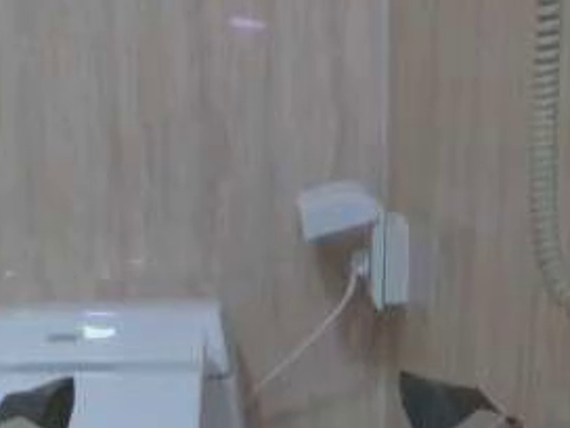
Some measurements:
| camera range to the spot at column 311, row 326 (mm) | 1137 |
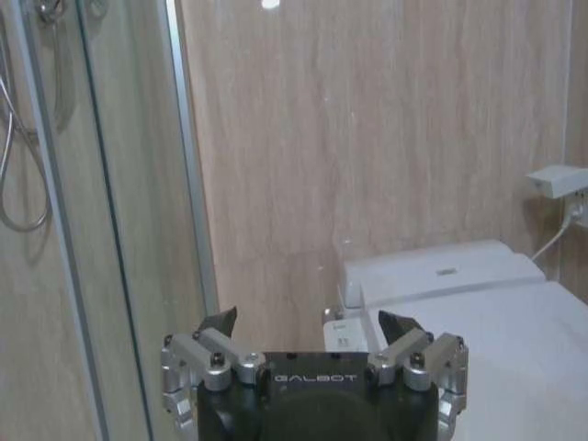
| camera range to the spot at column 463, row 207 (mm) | 875 |
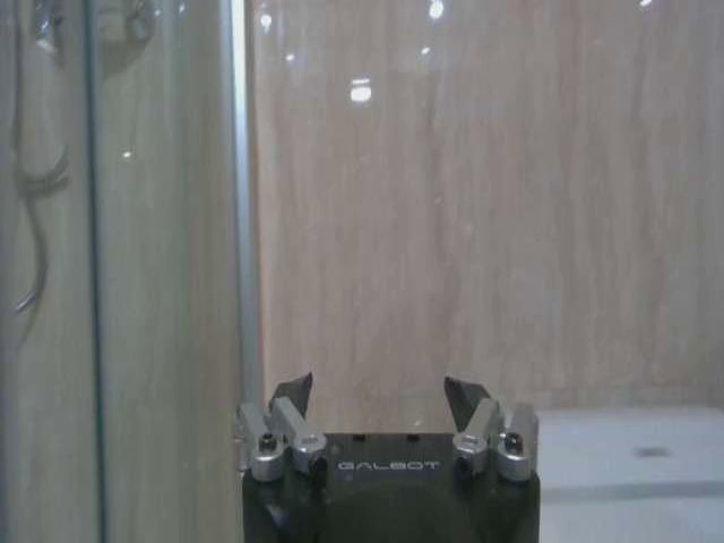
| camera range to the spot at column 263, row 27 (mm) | 720 |
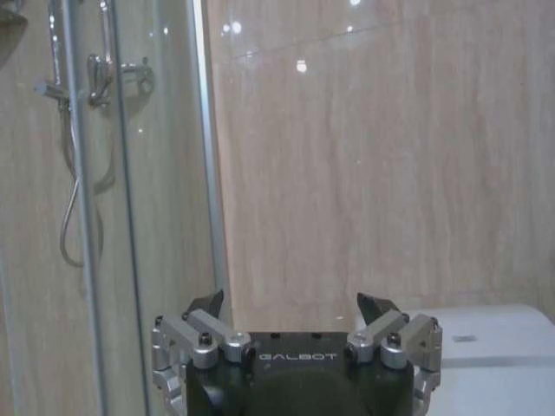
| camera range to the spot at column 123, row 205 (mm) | 522 |
